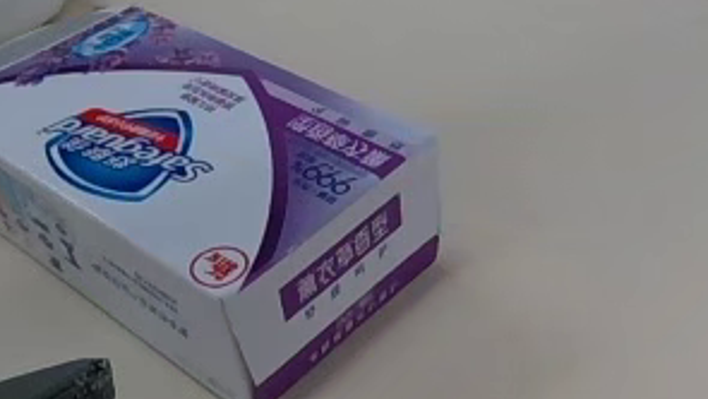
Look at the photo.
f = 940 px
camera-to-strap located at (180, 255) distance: Not found.
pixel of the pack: (181, 186)
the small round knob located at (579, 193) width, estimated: Not visible.
